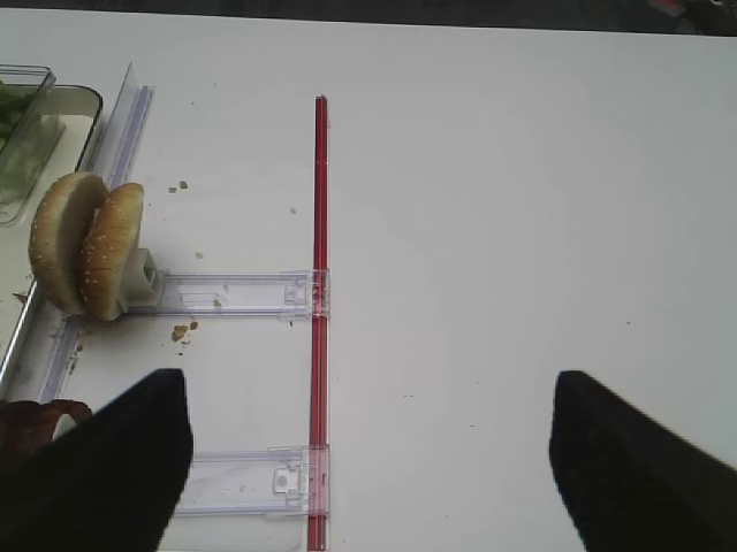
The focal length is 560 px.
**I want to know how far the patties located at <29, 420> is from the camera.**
29.0 cm

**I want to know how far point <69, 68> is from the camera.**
52.0 cm

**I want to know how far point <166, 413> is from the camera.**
10.5 cm

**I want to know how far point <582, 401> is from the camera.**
10.3 cm

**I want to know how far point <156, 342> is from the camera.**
36.7 cm

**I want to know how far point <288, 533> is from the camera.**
31.0 cm

